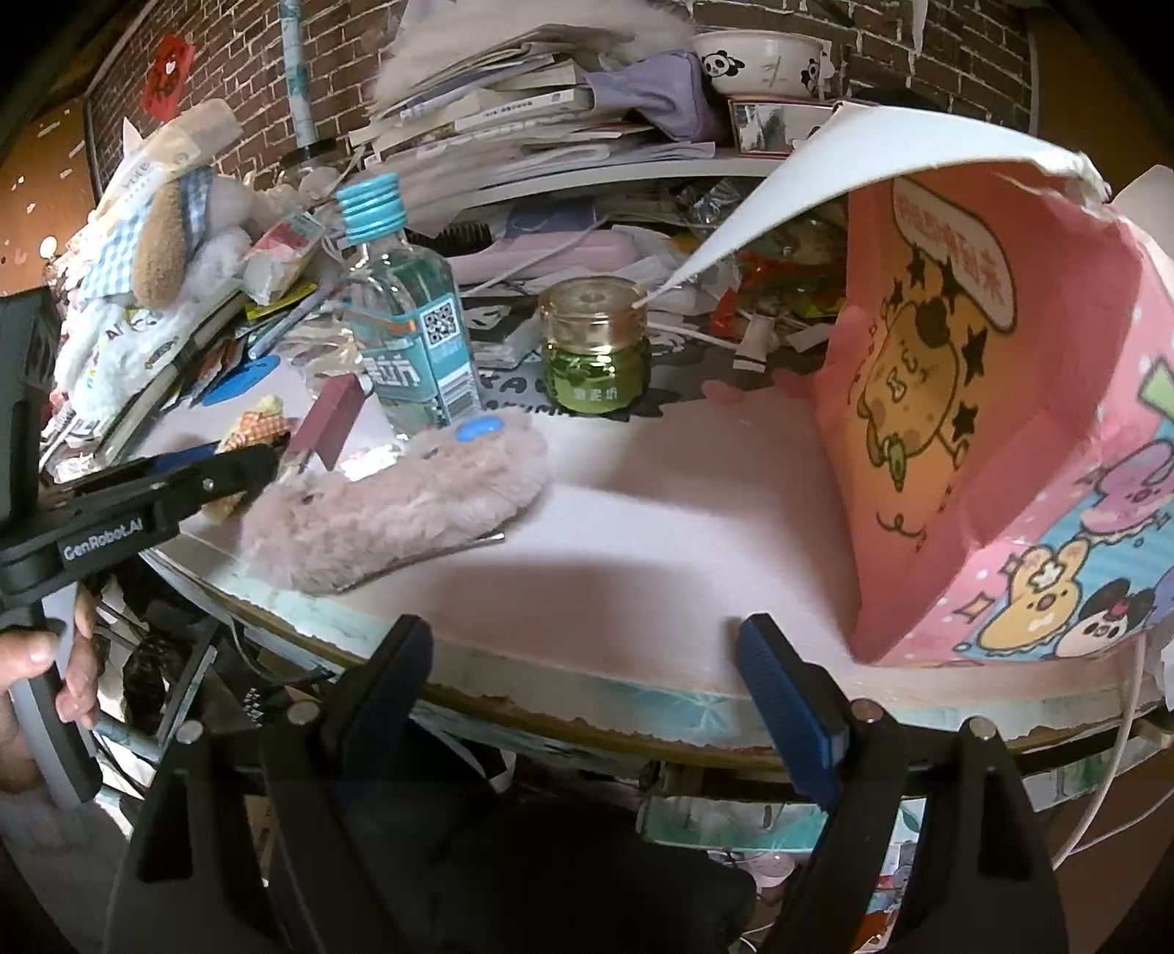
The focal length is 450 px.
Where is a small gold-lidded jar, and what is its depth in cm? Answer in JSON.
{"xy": [596, 356], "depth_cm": 17.0}
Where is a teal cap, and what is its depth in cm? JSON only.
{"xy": [373, 210], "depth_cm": 10.6}
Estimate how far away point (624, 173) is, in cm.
25.6
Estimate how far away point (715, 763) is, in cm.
10.4
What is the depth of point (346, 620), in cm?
13.4
